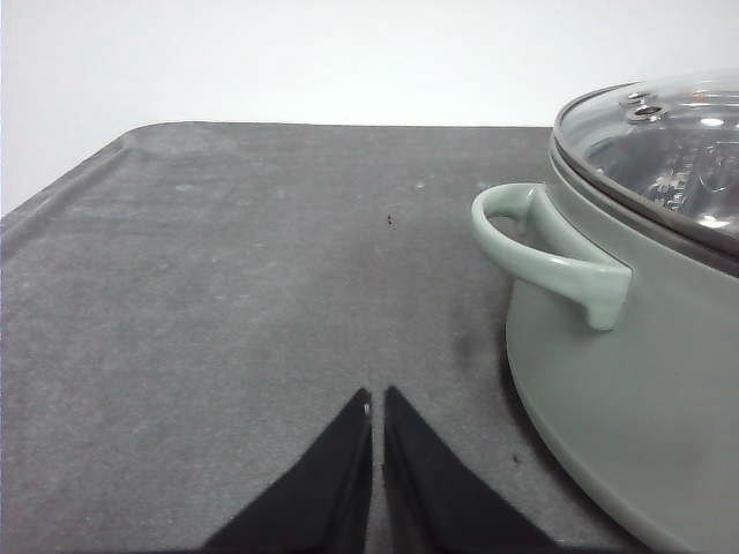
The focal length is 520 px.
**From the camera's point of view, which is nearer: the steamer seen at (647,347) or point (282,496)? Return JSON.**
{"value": "point (282,496)"}

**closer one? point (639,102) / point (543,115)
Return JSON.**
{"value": "point (639,102)"}

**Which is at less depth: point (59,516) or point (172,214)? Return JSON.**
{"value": "point (59,516)"}

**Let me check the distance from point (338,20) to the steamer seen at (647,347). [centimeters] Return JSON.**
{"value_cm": 61.4}

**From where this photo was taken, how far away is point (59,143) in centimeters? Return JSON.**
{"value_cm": 74.6}

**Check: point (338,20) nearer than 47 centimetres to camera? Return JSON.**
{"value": false}

